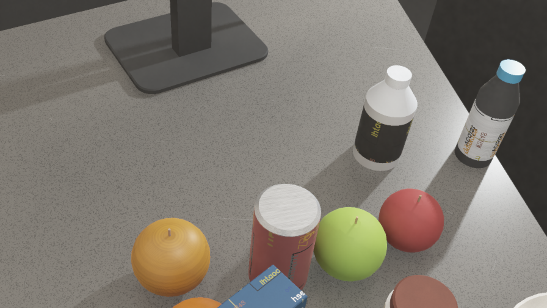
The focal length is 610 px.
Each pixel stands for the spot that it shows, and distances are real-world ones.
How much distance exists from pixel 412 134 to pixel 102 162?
42.5 centimetres

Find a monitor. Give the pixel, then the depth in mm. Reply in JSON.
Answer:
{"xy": [155, 42], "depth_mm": 949}

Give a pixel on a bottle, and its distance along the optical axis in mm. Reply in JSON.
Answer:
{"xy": [385, 121], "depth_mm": 747}

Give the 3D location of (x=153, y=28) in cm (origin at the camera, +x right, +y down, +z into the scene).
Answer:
(-19.2, -20.0, 97.4)

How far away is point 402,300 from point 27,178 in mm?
478

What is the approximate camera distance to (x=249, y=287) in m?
0.458

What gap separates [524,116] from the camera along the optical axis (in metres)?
1.339

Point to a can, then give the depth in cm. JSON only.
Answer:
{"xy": [284, 232], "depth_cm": 57.6}

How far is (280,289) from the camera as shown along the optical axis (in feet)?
1.506

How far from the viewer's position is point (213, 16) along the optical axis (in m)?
1.010

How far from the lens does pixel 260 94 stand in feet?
2.946

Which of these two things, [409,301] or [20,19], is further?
[20,19]

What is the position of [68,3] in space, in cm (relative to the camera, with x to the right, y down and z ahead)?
(-26.9, -19.7, 80.0)

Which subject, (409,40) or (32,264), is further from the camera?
(409,40)

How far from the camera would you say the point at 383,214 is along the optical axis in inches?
27.53

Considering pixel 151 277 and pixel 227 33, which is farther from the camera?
pixel 227 33

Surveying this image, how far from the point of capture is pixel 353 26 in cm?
104.1

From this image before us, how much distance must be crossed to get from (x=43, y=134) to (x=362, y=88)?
18.18 inches

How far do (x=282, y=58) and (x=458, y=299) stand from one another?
46.3 centimetres

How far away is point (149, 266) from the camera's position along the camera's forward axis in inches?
23.88
